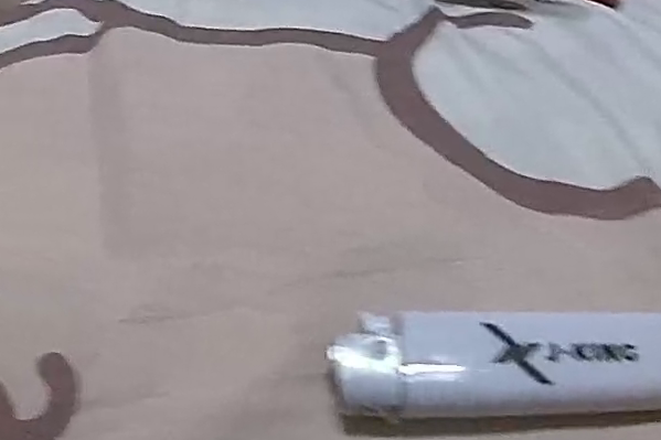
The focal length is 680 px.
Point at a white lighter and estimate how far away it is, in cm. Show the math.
Position in the image: (414, 364)
Edge pixels: (521, 313), (523, 415)
Span in pixels = √((523 − 521)² + (415 − 313)²) = 102 px
Real span ≈ 2.0 cm
Distance = focal length × real span ÷ span in pixels = 680 × 2.0 ÷ 102 = 13.3 cm
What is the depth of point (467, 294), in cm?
14.3
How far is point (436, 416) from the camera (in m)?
0.123
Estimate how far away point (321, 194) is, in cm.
15.9
